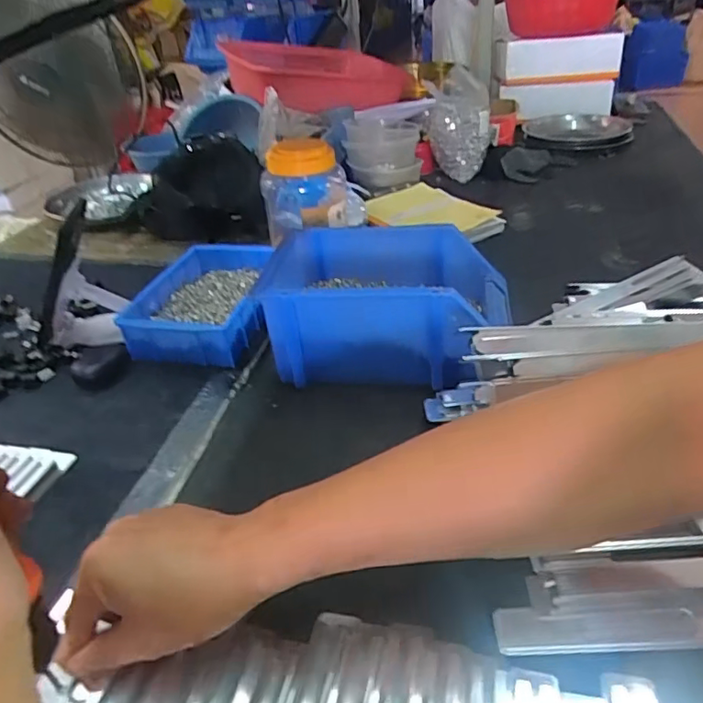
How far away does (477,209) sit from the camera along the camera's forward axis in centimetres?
82.7

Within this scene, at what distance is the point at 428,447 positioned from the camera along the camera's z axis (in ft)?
1.04

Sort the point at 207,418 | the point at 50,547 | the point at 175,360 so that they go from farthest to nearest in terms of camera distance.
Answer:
the point at 175,360, the point at 207,418, the point at 50,547

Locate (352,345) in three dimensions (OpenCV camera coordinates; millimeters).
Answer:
(2, -6, 527)

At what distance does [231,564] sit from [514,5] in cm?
126.0

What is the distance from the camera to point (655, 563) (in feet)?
1.15

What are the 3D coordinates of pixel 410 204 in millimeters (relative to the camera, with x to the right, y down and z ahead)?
(96, -238, 885)

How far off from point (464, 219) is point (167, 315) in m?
0.44

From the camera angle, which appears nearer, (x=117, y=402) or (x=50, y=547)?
(x=50, y=547)

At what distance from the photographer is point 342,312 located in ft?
1.65

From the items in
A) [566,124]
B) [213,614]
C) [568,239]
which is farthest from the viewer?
[566,124]

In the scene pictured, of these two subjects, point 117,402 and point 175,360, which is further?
point 175,360

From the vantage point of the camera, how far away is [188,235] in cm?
88.0

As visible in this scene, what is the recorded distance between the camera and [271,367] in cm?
58.7

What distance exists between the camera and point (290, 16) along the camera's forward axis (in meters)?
1.23

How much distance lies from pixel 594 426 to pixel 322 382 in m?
0.31

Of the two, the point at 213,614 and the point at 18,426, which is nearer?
the point at 213,614

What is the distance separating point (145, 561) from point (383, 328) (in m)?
0.28

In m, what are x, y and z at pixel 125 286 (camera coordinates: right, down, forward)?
(-0.320, -0.092, 0.799)

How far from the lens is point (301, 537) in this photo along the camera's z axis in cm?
30.8

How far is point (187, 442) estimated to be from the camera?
0.52 m

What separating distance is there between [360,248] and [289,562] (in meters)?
0.38

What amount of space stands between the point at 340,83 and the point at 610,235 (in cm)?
54.6
